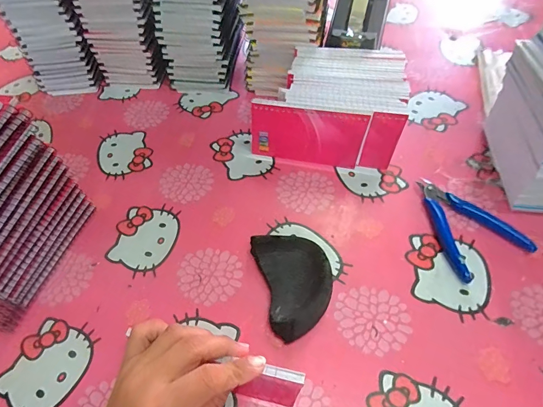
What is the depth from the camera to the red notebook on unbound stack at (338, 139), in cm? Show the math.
Edges: (250, 126), (398, 141)
Real size across the view ~ 17.7 cm
Apparent size = sqrt((398 - 250)**2 + (141 - 126)**2) = 149 px
Focal length ~ 350 px
Depth = focal length * real size / apparent size = 350 * 17.7 / 149 = 41.6 cm
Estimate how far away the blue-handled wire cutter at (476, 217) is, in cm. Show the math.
Edges: (422, 179), (471, 281)
Real size across the view ~ 12.0 cm
Apparent size = sqrt((471 - 422)**2 + (281 - 179)**2) = 113 px
Depth = focal length * real size / apparent size = 350 * 12.0 / 113 = 37.2 cm
